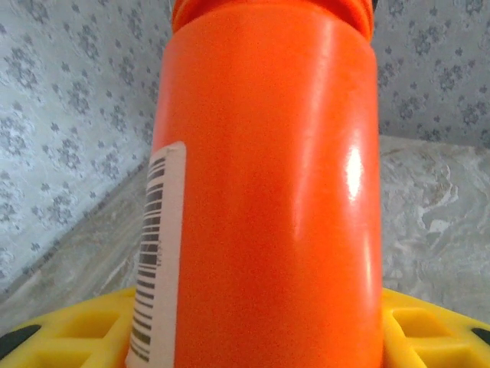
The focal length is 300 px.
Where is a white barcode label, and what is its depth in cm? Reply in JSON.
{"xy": [151, 341], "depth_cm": 5.3}
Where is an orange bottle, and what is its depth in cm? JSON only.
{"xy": [268, 277], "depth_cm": 4.8}
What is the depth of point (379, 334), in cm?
5.6
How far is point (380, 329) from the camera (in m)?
0.057
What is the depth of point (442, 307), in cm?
32.7
